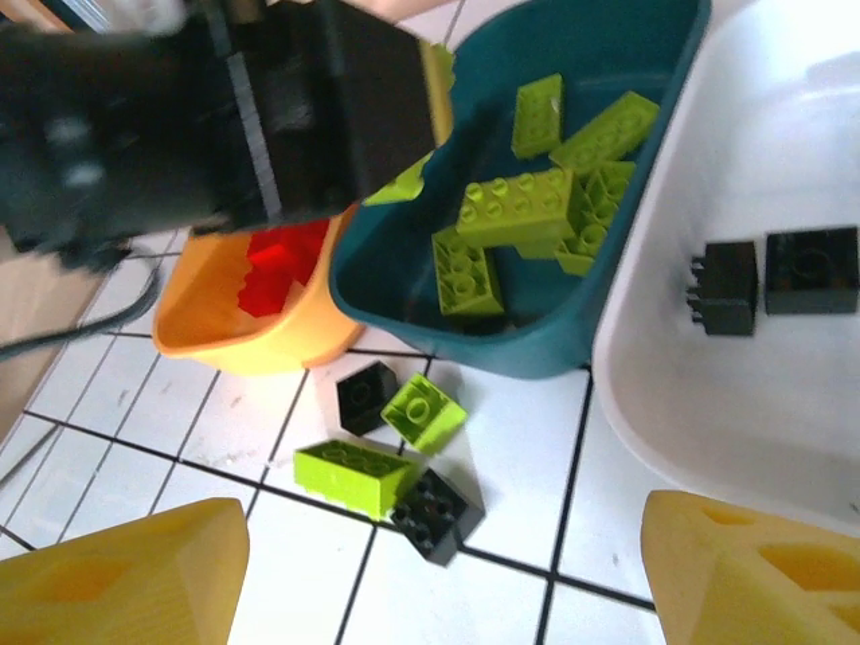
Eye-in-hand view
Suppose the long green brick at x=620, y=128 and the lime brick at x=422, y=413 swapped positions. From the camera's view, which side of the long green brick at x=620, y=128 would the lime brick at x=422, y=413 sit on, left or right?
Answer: Right.
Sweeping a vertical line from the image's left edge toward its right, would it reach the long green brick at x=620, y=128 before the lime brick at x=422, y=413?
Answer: No.
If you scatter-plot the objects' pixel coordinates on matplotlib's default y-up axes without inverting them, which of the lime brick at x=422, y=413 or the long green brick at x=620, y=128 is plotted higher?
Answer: The lime brick.
